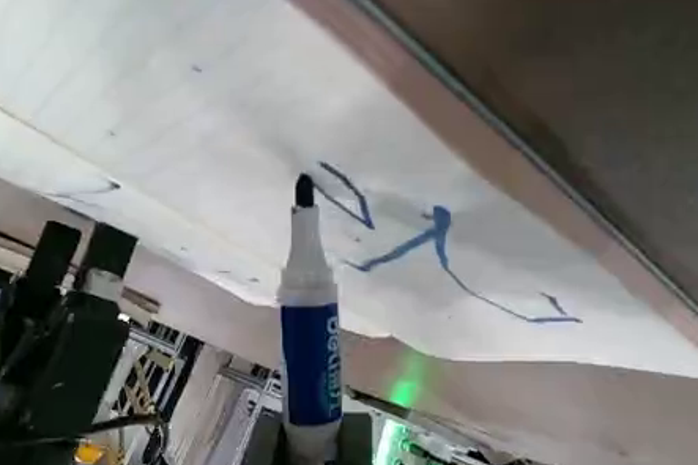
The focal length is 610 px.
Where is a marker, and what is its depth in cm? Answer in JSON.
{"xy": [309, 311], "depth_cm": 13.2}
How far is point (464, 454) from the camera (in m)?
0.884
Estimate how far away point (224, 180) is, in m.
0.165
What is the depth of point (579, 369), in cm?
24.7
